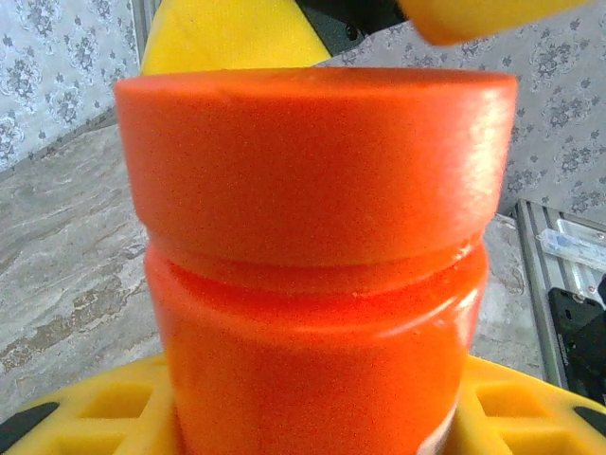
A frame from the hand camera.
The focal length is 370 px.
Prompt: Give the range difference of the spot at 509,215 relative to the spot at 165,42.
Response: 583 millimeters

Prompt: Need depth of the spot at 42,105 from the camera.
Response: 525 millimeters

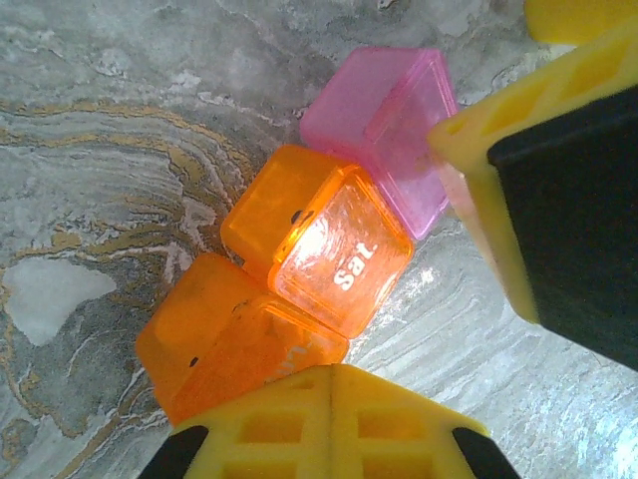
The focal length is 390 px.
Prompt: Need depth of the spot at 264,291 from the camera.
Response: 77 millimeters

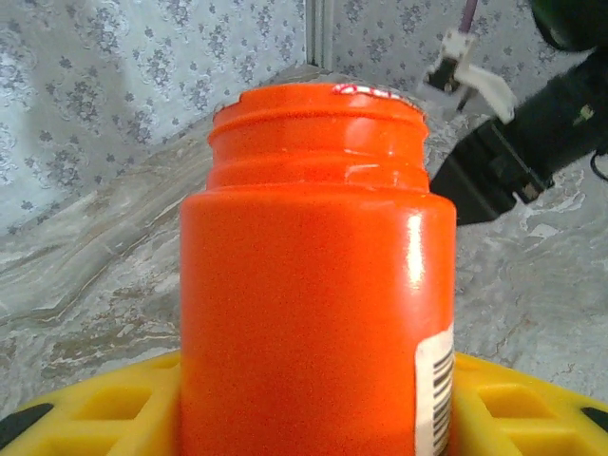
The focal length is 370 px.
Prompt: Need depth of the spot at 509,341 from the camera.
Response: 336 millimeters

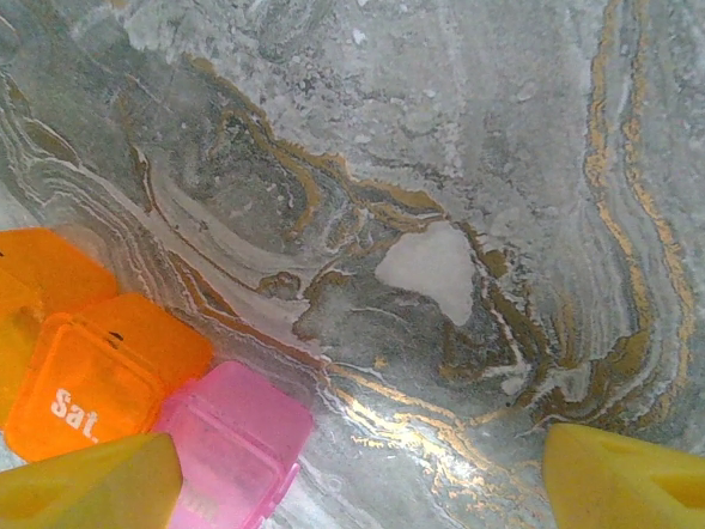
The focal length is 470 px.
Prompt: Need depth of the spot at 125,508 from the camera.
Response: 74 millimeters

